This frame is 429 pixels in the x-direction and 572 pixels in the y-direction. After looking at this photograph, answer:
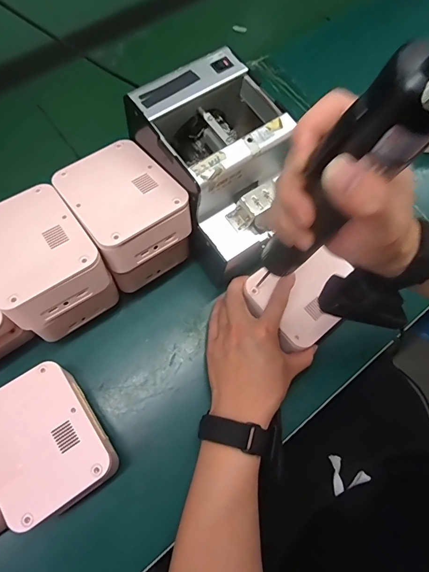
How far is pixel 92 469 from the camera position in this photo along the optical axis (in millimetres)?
327

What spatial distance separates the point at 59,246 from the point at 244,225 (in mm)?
187

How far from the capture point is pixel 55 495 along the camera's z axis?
319 mm

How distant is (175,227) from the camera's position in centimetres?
36.7

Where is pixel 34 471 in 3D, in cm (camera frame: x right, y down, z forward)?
(-16.3, 16.8, 32.5)

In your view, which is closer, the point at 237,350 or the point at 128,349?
the point at 237,350

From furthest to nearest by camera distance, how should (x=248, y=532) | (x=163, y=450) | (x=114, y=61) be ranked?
1. (x=114, y=61)
2. (x=163, y=450)
3. (x=248, y=532)

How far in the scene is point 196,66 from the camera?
0.380 meters

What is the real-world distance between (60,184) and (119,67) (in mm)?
333

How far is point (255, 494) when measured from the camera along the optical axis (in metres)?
0.321

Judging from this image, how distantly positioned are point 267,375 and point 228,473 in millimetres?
93

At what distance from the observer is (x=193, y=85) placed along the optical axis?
14.71 inches

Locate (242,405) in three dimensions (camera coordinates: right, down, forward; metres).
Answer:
(0.026, 0.110, 0.333)

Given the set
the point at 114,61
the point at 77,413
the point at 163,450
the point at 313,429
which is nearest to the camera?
the point at 77,413

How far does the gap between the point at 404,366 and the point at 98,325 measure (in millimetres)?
1059

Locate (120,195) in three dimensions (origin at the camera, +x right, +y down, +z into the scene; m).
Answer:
(-0.092, -0.088, 0.364)

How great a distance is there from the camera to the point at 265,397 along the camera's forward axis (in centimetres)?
33.6

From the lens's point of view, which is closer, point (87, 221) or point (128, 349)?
point (87, 221)

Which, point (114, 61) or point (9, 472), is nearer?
point (9, 472)

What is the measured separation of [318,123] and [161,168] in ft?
0.668

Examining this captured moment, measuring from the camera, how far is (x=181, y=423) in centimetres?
40.6

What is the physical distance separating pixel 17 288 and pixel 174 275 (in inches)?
7.22

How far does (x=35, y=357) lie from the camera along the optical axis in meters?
0.410
